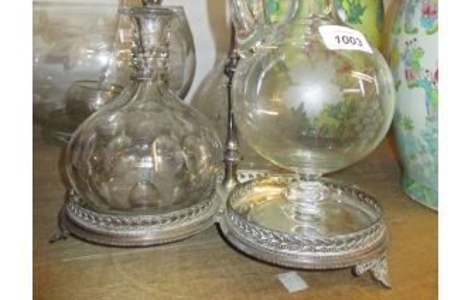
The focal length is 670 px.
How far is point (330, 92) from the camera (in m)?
0.49
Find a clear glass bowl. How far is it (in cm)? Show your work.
Pixel: (92, 61)
Opposite edges: (33, 78), (191, 34)
Size in pixels = √((191 - 33)² + (78 - 34)²) = 164 px
Actual size ≈ 18.7 cm
Depth = focal length × actual size / size in pixels = 670 × 18.7 / 164 = 76.4 cm
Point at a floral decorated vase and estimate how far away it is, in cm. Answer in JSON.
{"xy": [417, 81], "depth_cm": 57.4}
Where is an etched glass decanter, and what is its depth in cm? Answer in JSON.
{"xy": [307, 87], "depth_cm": 49.3}
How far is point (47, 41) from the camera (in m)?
0.77
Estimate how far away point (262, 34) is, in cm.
52.7
